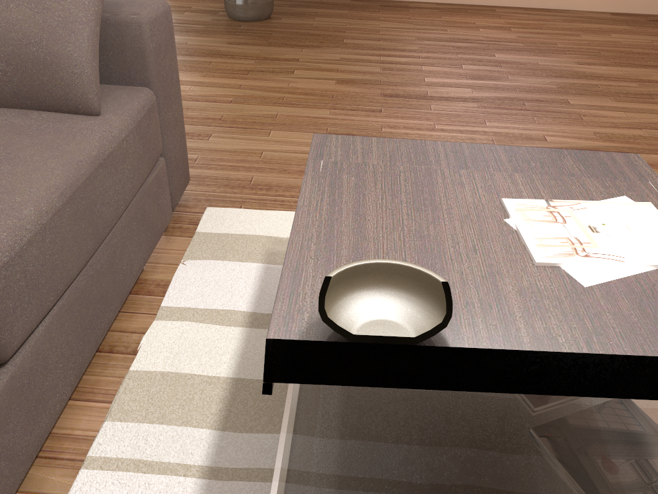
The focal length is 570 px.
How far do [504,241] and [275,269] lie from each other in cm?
98

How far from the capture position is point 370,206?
1209 mm

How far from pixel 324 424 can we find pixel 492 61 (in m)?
3.67

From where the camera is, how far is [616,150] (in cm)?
289

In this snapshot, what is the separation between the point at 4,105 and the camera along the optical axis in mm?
1538

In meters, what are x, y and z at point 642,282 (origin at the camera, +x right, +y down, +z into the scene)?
(0.56, 0.06, 1.02)

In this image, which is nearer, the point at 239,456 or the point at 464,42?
the point at 239,456

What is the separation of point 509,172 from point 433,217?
313 mm

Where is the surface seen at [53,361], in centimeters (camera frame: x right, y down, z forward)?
(-63, 26, 129)

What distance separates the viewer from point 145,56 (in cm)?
179

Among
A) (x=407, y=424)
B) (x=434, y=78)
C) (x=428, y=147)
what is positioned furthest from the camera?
(x=434, y=78)

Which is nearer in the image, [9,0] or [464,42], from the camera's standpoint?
[9,0]

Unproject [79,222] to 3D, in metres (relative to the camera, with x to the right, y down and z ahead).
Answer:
(-0.59, -0.06, 1.35)

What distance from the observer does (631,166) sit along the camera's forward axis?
1.42 metres

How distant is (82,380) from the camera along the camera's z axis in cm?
151

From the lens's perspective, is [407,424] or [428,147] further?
[428,147]

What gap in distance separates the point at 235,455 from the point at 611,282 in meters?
0.90

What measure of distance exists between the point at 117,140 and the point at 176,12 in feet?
13.0

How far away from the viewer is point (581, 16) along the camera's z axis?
5.52 m

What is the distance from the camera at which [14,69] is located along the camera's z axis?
1.49 m

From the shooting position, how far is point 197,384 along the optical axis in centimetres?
151

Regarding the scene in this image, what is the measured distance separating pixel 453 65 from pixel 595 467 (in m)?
3.44

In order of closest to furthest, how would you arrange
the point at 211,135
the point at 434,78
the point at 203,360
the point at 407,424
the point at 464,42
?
the point at 407,424 < the point at 203,360 < the point at 211,135 < the point at 434,78 < the point at 464,42
